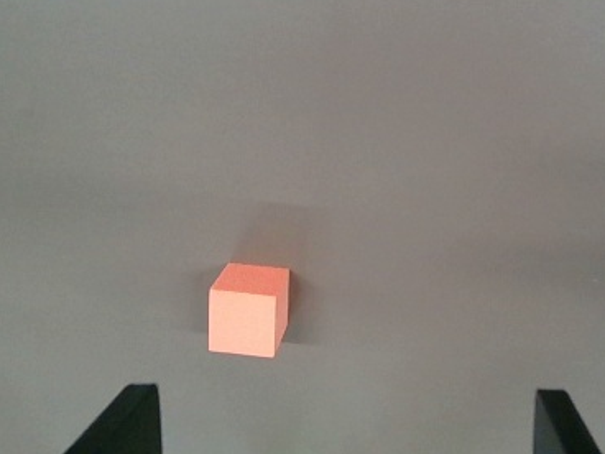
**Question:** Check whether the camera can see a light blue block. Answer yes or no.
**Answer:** no

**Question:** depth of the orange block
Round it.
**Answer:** The camera is separated from the orange block by 59 cm.

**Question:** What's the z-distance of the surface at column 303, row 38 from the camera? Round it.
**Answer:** From the viewpoint of this photo, the surface at column 303, row 38 is 55 cm away.

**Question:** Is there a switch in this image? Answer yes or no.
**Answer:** no

